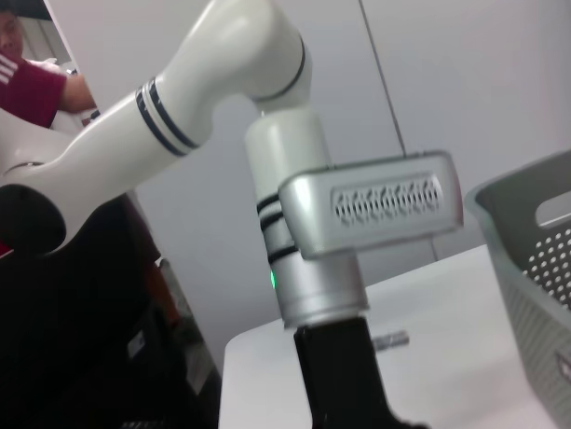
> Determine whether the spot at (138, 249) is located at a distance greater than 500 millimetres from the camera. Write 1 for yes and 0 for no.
1
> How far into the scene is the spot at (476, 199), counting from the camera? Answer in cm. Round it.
Around 48 centimetres.
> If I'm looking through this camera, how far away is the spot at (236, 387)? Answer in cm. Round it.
Around 70 centimetres.
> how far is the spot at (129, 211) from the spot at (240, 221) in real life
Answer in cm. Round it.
Around 24 centimetres.
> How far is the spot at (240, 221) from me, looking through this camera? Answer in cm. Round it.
Around 86 centimetres.
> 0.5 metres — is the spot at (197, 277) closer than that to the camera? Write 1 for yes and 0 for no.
0
